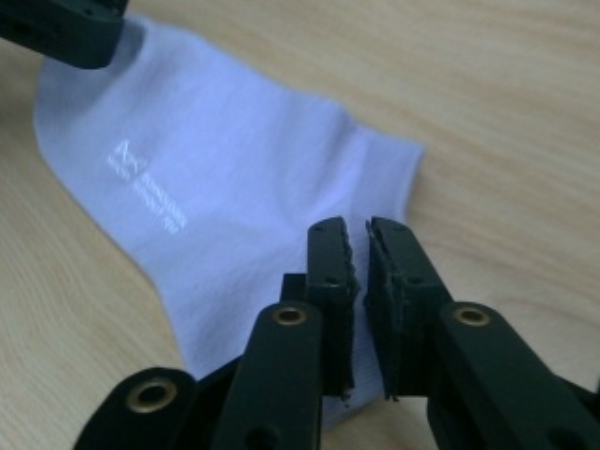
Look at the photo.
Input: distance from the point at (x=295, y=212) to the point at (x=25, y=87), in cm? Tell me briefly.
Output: ~16.2 cm
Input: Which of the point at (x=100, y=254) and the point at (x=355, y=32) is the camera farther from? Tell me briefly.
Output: It would be the point at (x=355, y=32).
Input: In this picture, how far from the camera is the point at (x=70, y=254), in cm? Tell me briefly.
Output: Maybe 14.8 cm.
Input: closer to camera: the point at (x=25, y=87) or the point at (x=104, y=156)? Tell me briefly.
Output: The point at (x=104, y=156) is closest.
